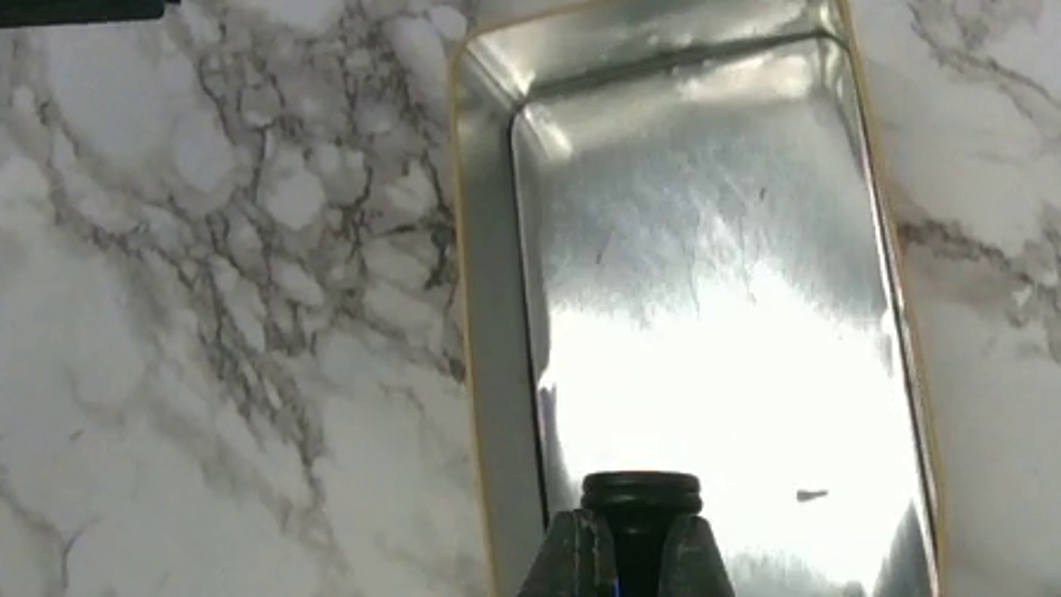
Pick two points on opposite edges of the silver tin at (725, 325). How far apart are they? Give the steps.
Physical size ≈ 13.4 cm
Edge pixels: (469, 360), (900, 302)
Apparent size = √((900 - 469)² + (360 - 302)²) = 435 px
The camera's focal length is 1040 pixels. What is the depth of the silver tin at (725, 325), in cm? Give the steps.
Depth = focal length × physical size / apparent size = 1040 × 13.4 / 435 = 32.0 cm
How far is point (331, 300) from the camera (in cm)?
35.3
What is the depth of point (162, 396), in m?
0.36
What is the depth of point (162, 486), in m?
0.36
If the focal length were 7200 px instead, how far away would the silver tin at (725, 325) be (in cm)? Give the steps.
Depth = focal length × physical size / apparent size = 7200 × 13.4 / 435 = 221.8 cm
